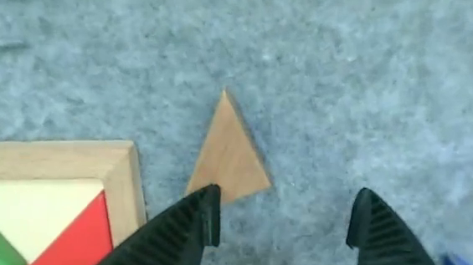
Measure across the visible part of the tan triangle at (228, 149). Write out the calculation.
Physical size ≈ 2.1 cm
Opposite edges: (204, 141), (263, 162)
Size in pixels = √((263 - 204)² + (162 - 141)²) = 63 px
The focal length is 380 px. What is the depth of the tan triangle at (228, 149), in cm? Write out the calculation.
Depth = focal length · physical size / size in pixels = 380 · 2.1 / 63 = 12.7 cm
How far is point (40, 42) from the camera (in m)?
0.115
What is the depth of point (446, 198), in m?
0.126
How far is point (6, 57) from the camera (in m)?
0.117
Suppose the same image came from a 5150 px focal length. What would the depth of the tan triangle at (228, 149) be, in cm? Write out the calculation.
Depth = focal length · physical size / size in pixels = 5150 · 2.1 / 63 = 171.7 cm
